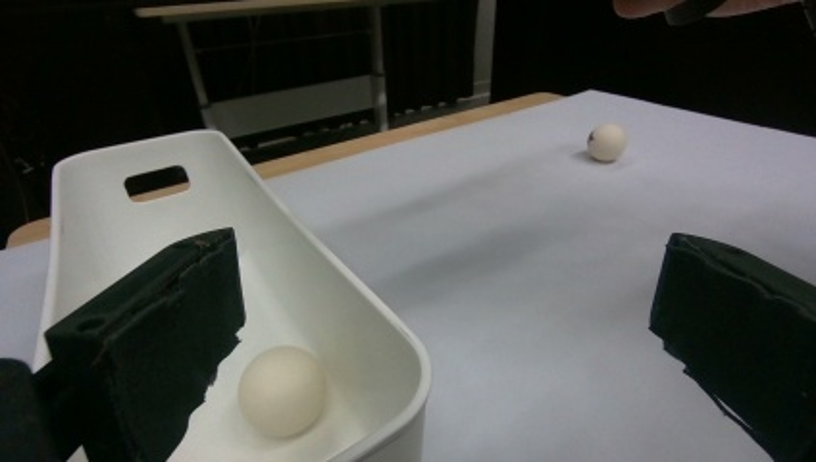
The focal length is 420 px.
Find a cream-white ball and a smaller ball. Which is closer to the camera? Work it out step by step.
Cream-white ball: at (281, 387), depth: about 19.9 cm
Smaller ball: at (607, 137), depth: about 44.2 cm
Comparison: 19.9 < 44.2
Closer: cream-white ball
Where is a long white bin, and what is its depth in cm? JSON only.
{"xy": [316, 312], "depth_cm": 19.9}
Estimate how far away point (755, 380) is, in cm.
6.7
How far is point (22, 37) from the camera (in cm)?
138.7
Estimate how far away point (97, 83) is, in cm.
149.0
